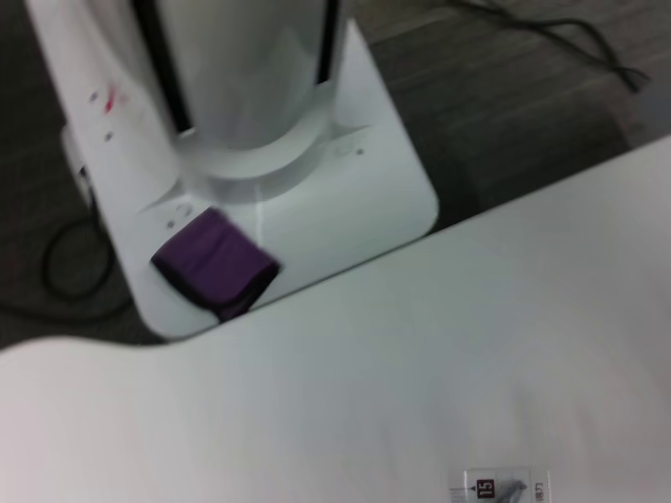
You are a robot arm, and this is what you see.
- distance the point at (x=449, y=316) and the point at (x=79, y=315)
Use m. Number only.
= 0.871
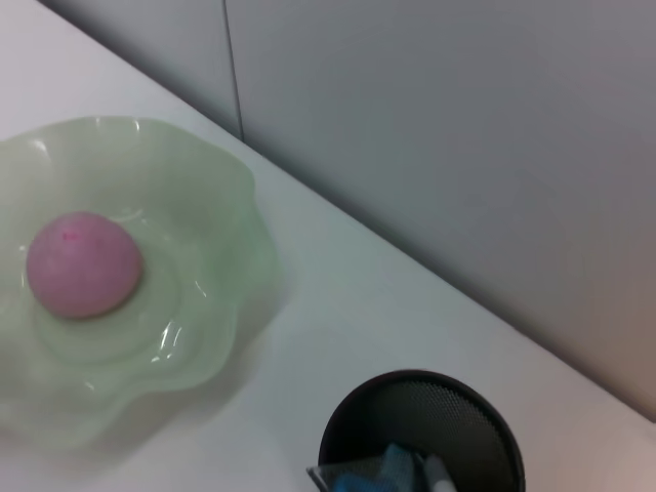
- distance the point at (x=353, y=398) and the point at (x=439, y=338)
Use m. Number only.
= 0.144
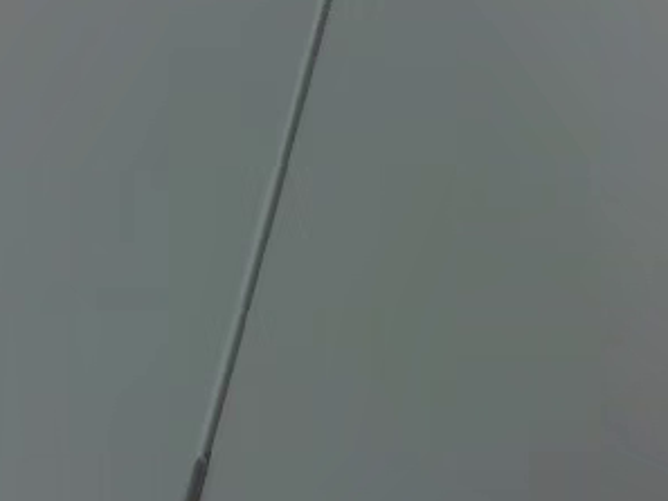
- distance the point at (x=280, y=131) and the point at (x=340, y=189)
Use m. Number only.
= 0.036
